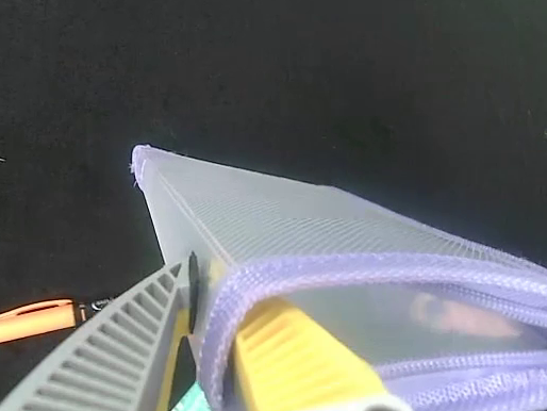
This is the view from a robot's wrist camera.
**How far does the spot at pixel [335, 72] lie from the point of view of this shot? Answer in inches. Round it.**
I'd estimate 13 in.

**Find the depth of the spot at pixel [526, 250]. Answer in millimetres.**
Around 357 mm.

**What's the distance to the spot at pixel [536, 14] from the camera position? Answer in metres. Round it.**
0.37 m.

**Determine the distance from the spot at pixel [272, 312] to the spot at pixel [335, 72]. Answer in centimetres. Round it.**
Approximately 25 cm.

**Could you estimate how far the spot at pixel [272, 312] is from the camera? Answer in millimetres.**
Around 106 mm.

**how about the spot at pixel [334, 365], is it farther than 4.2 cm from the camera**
Yes

